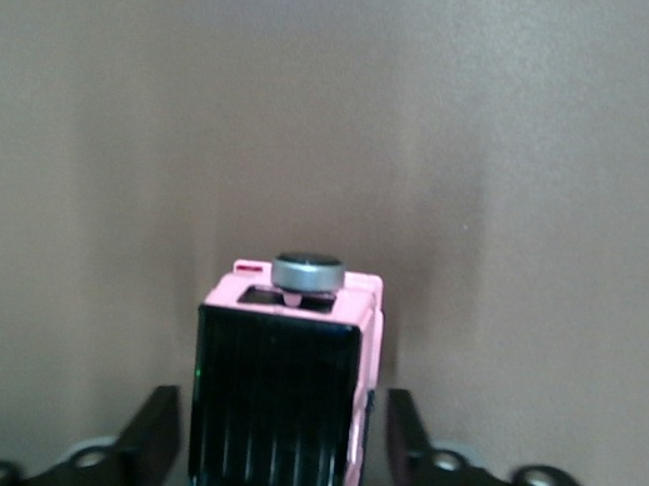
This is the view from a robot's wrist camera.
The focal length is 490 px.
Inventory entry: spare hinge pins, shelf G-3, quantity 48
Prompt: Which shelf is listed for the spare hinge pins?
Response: Shelf G-3

Prompt: Tell me the distance between point [330, 252] and the pink jeep toy near [278, 432]. [metres] Roughly is fine.
Response: 0.05 m

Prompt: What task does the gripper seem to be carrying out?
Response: Grasping a small object

Prompt: am i right that the pink jeep toy near [278, 432] is further from camera than point [21, 386]
True or false?
Response: False

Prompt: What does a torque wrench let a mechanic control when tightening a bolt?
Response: It lets the mechanic control how much turning force is applied to the bolt.

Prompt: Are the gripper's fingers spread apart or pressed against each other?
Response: The fingers are spread apart.

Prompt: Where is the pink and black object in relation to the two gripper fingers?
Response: It is between the two gripper fingers.

